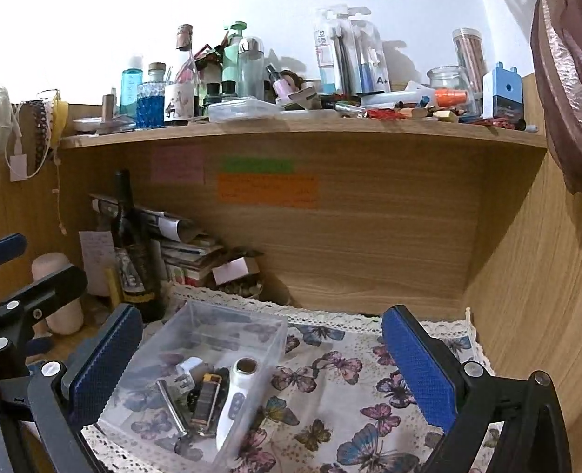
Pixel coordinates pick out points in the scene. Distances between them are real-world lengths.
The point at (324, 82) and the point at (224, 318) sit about 41.6 centimetres from each other.
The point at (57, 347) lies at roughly 36.2 centimetres from the camera.
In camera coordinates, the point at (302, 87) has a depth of 42.5 centimetres.
